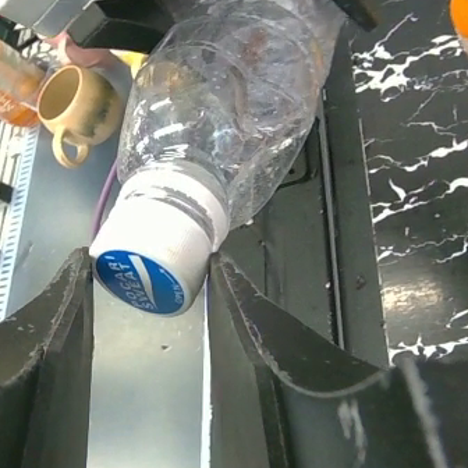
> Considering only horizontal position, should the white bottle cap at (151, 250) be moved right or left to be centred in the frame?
right
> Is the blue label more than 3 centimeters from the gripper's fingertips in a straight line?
No.
